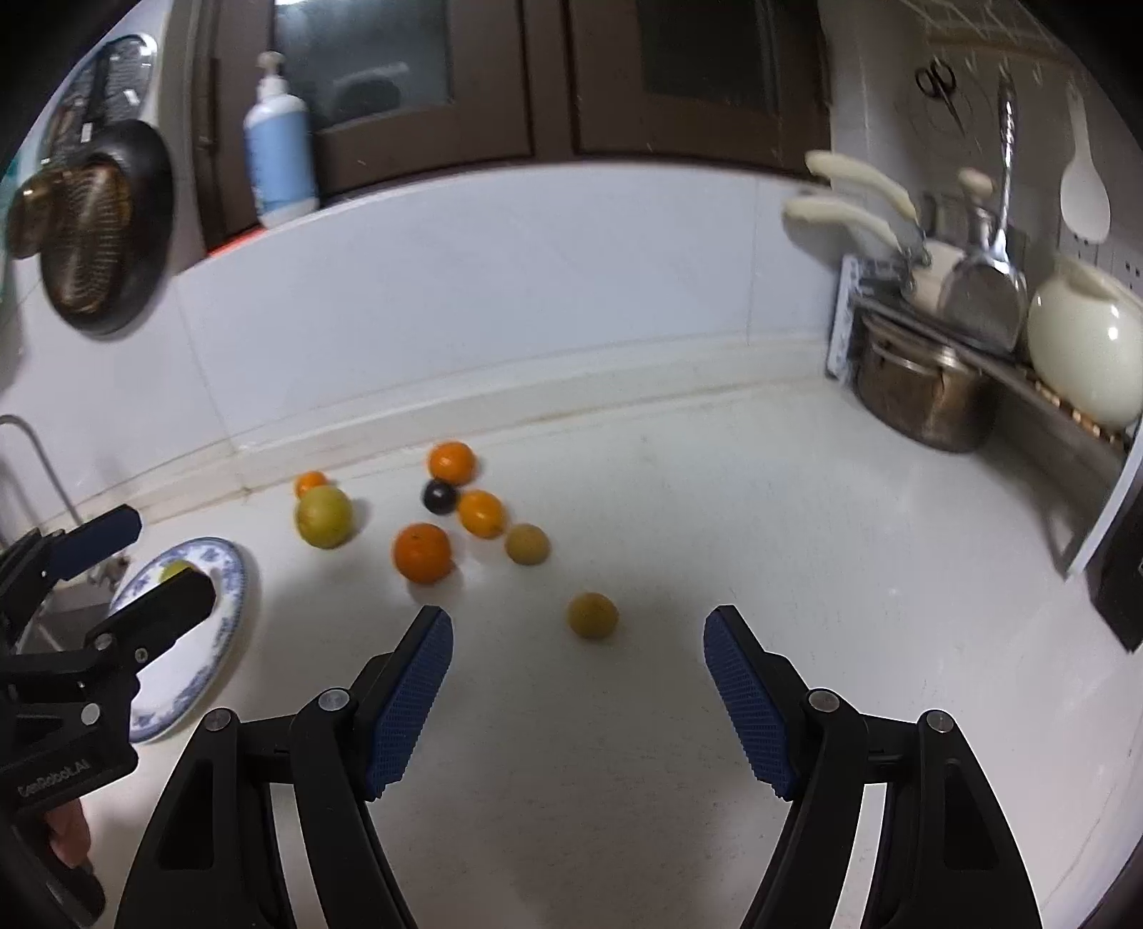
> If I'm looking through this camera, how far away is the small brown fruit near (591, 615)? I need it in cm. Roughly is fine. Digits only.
23
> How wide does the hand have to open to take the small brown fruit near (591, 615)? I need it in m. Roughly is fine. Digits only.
0.03
